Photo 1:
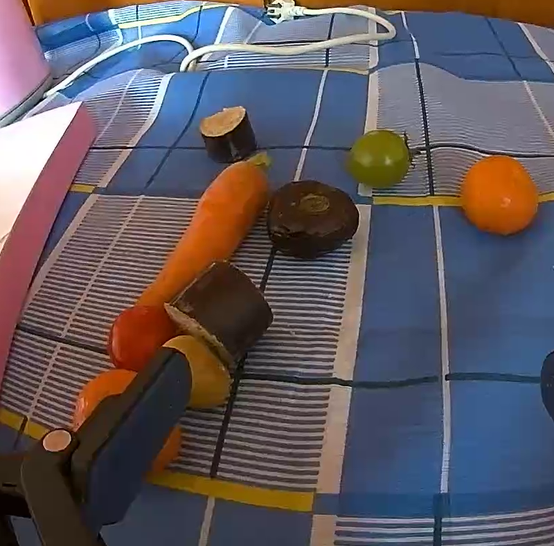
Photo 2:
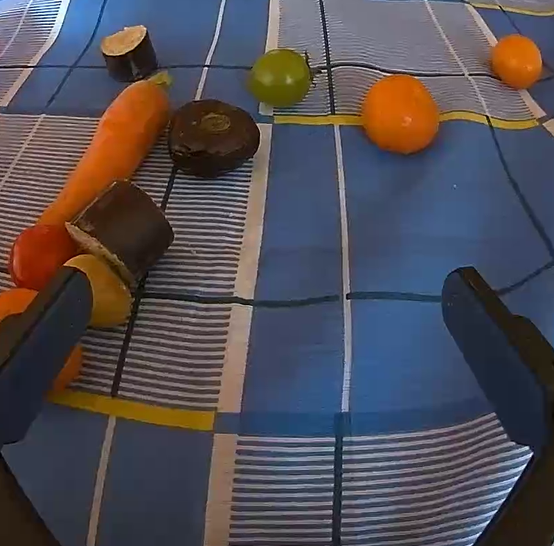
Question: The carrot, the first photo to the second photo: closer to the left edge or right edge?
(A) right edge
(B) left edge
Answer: B

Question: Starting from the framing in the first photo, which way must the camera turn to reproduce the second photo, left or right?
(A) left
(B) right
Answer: B

